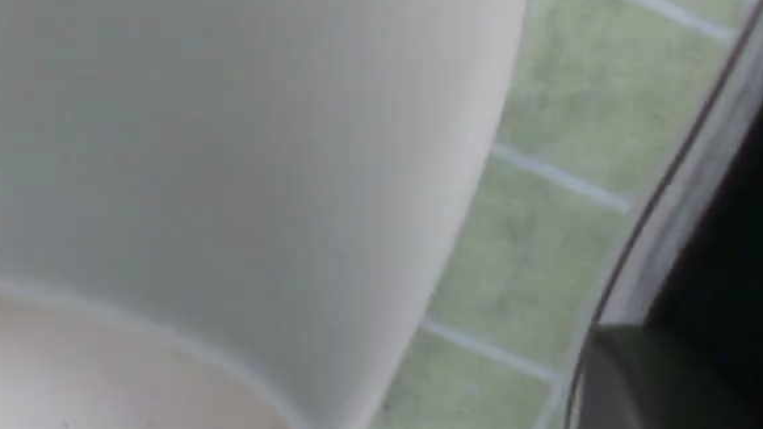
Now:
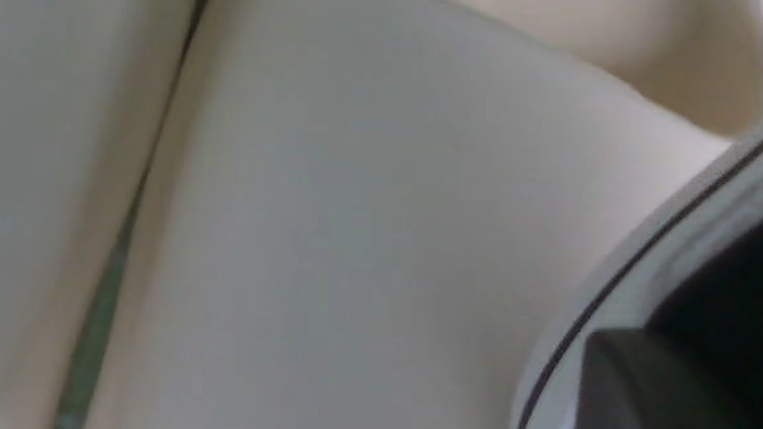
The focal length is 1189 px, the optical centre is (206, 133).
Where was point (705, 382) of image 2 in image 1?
on the gripper
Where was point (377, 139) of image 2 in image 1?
out of view
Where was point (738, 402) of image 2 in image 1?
on the gripper
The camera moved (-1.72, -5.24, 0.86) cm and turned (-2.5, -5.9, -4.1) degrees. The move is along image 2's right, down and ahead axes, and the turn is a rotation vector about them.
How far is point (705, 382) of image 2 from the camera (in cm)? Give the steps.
Match in image 1: it moves with the camera, so can't triangulate
Depth by eye ~ 9.8 cm
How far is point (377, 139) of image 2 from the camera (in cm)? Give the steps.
Match in image 1: out of view, so can't triangulate
Depth by eye ~ 17.3 cm
